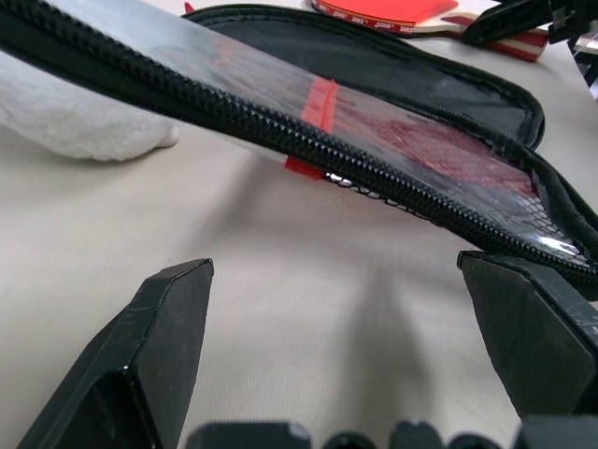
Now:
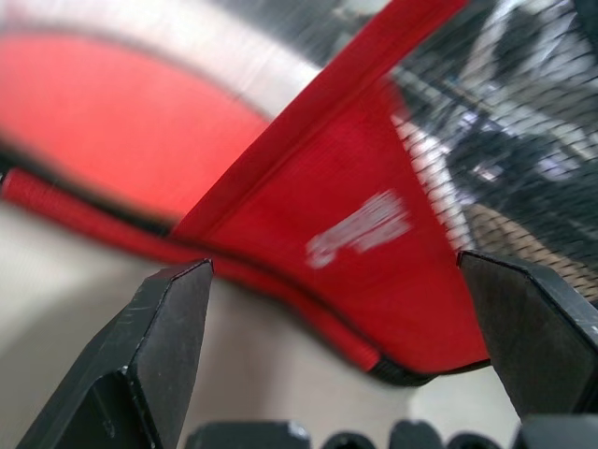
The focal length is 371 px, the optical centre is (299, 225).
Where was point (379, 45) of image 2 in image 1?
out of view
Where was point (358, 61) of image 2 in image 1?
out of view
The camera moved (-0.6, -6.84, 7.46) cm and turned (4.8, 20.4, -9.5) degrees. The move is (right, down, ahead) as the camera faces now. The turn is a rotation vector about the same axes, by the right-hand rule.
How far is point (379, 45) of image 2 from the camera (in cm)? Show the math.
In image 1: out of view, so can't triangulate
Depth ~ 8.3 cm
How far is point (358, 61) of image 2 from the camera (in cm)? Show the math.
In image 1: out of view, so can't triangulate
Depth ~ 8.6 cm
